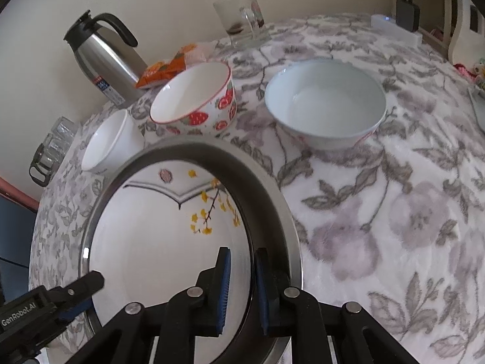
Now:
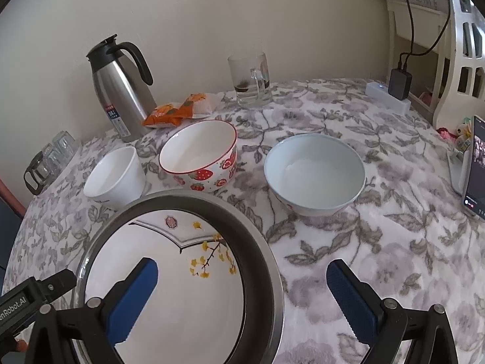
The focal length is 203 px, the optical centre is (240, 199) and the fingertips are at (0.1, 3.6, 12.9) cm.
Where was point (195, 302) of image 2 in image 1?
[200, 264]
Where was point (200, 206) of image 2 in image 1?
[194, 151]
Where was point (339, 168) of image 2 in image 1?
[354, 94]
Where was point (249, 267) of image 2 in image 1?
[256, 215]
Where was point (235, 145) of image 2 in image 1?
[230, 81]
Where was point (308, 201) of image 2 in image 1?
[323, 130]
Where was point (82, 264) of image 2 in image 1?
[83, 240]
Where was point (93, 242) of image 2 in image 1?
[92, 214]
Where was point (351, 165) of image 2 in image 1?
[368, 90]
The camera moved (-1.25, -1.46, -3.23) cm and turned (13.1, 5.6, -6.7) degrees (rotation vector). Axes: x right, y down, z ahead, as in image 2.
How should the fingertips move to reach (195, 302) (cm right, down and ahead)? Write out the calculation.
Same point in image 1: (200, 264)
Lens distortion: too large to triangulate
Estimated depth ≈ 16.8 cm
Right of the camera ≈ -4.1 cm
Down from the camera ≈ 9.5 cm
Offset = (right, down, depth) − fingertips = (-4.1, 9.5, 16.8) − (0.1, 3.6, 12.9) = (-4.2, 5.9, 3.9) cm
If I closed now, would that point be between the fingertips? no
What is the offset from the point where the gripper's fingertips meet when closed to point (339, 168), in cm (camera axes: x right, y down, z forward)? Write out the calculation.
Same point in image 1: (354, 94)
Lens distortion: too large to triangulate
Estimated depth ≈ 22.5 cm
Right of the camera ≈ 12.1 cm
Down from the camera ≈ -3.8 cm
Offset = (right, down, depth) − fingertips = (12.1, -3.8, 22.5) − (0.1, 3.6, 12.9) = (12.0, -7.4, 9.6) cm
If I closed now, would that point be between the fingertips? no
